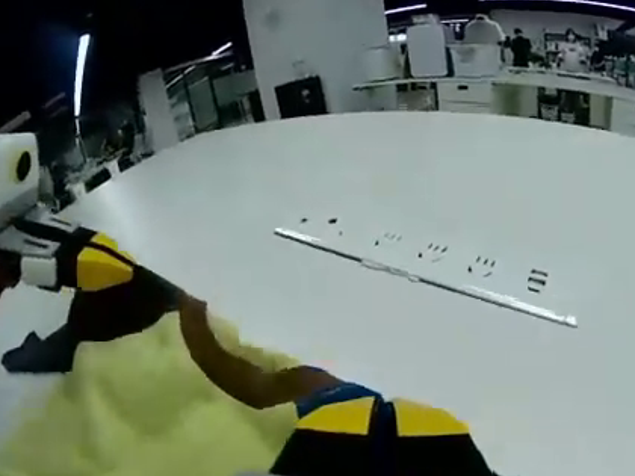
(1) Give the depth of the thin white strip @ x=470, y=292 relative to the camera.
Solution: Roughly 195 mm.
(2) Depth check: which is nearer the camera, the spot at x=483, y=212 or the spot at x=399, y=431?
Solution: The spot at x=399, y=431.
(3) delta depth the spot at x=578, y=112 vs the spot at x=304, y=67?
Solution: Roughly 405 mm.
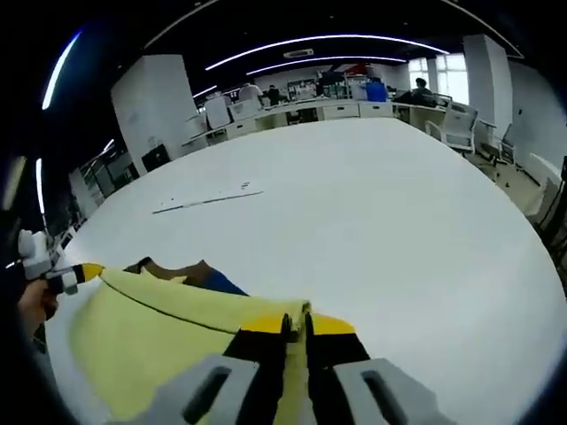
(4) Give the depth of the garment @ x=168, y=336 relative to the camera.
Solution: Roughly 118 mm.
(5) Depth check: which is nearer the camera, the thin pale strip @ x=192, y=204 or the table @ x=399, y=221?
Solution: The table.
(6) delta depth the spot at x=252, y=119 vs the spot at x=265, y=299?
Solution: Roughly 1692 mm.
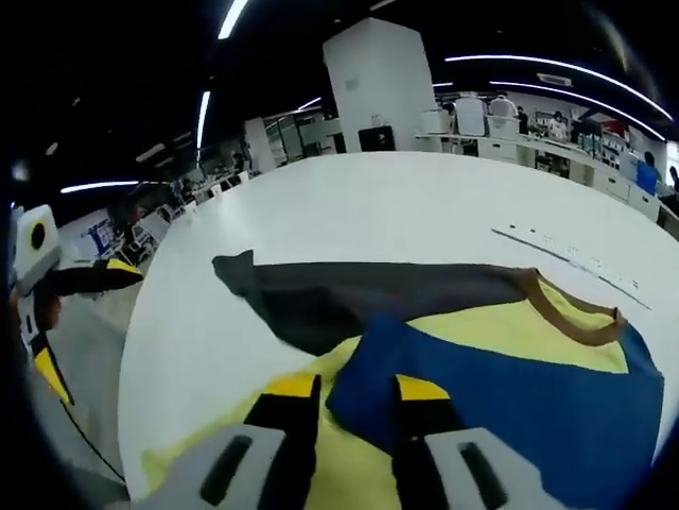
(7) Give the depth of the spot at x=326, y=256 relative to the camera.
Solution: Roughly 292 mm.
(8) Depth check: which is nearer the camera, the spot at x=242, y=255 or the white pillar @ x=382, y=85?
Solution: The spot at x=242, y=255.
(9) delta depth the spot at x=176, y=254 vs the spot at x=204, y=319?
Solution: Roughly 244 mm.
